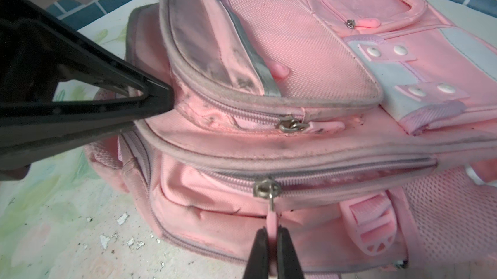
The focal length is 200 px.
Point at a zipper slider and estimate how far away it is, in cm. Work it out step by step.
Location: (289, 125)
Edges: (279, 119), (301, 130)
Span in pixels = √((301 − 279)² + (130 − 119)²) = 25 px
Actual span ≈ 1.5 cm
Distance = focal length × actual span ÷ span in pixels = 200 × 1.5 ÷ 25 = 12.0 cm
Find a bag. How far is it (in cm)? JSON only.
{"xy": [281, 62], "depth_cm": 14.4}
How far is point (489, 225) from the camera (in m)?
0.12
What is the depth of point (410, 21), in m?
0.23
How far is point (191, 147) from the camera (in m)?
0.10
